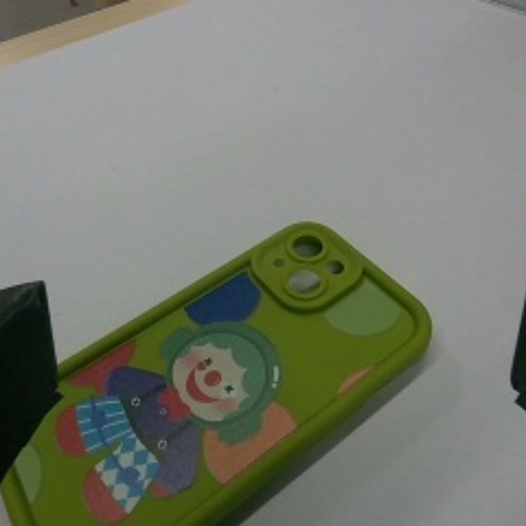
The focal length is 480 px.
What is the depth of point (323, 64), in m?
0.320
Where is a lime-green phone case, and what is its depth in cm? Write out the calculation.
Location: (215, 389)
Endpoints: (155, 309), (261, 485)
Apparent span = √((261 − 155)² + (485 − 309)²) = 205 px
True span ≈ 7.6 cm
Depth = focal length × true span / apparent span = 480 × 7.6 / 205 = 17.8 cm
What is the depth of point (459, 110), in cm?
27.9
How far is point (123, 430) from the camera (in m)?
0.159
